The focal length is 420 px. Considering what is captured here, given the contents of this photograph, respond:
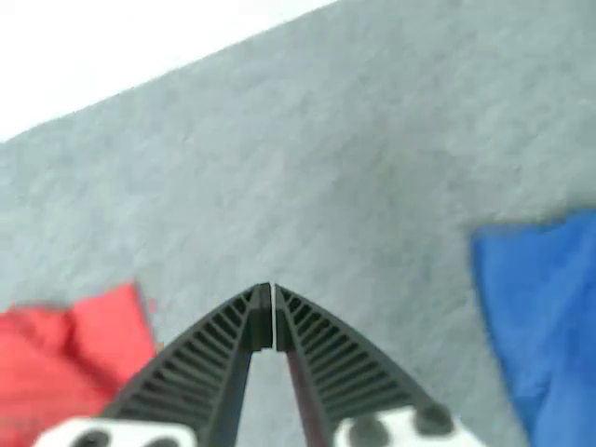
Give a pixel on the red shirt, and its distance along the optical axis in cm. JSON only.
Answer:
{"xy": [65, 359], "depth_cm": 28.0}

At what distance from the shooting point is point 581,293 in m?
0.278

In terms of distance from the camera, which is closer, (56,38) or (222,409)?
(222,409)

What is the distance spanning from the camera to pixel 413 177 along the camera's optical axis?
0.296 metres

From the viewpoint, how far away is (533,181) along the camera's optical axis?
29.2cm

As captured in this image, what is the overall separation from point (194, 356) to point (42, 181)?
29.2cm

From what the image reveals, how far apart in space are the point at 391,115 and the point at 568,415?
0.748ft

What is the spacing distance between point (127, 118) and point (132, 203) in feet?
0.219

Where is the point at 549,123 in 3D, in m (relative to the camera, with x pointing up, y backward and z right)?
(0.067, -0.296, 0.180)

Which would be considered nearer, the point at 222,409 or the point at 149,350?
the point at 222,409

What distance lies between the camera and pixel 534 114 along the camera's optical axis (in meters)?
0.297

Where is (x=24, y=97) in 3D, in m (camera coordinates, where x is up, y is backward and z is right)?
(0.095, -0.329, -0.205)

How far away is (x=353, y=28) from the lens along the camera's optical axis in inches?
12.03

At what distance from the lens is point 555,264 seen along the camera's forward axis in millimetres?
280

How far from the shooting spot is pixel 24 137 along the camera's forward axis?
333 mm

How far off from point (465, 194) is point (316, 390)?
241 millimetres

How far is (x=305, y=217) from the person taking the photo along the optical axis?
30.0cm
